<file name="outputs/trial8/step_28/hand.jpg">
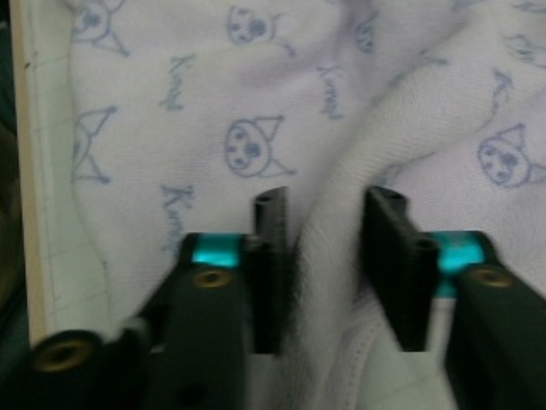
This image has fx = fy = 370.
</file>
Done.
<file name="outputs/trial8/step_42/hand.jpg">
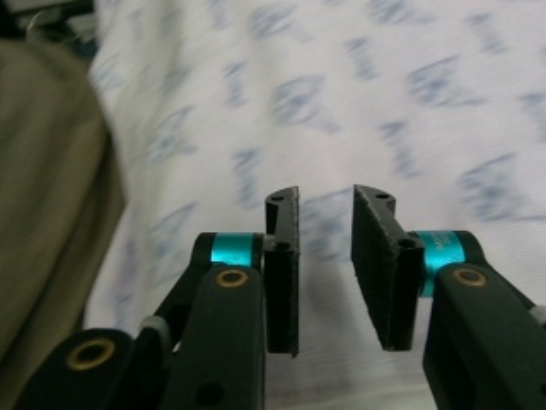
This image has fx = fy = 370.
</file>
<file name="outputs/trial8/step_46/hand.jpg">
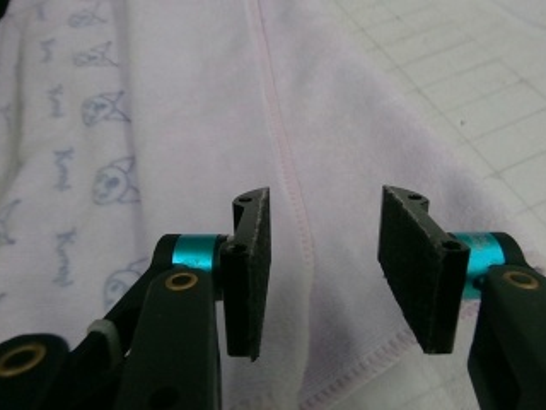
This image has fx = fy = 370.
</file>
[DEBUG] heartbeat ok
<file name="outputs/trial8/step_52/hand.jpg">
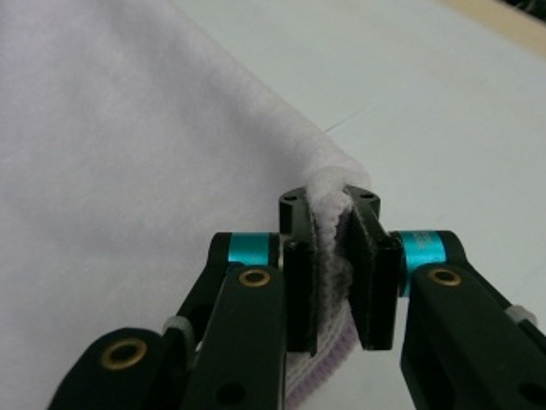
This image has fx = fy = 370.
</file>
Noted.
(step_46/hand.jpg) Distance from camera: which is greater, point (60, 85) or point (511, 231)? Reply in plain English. Point (60, 85), I'd say.
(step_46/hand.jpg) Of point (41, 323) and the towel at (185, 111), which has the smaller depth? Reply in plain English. Point (41, 323) is closer.
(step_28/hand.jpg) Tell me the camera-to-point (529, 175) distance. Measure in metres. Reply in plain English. Point (529, 175) sits about 0.133 meters away.
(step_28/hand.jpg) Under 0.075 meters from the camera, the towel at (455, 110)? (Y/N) N
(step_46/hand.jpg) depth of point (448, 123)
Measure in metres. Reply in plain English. 0.174 meters from the camera.
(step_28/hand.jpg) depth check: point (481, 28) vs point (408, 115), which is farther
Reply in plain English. I think point (481, 28).
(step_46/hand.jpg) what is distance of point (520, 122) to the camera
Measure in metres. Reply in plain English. Roughly 0.169 meters.
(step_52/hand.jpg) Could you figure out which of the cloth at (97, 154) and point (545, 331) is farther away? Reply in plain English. The cloth at (97, 154) is deeper.
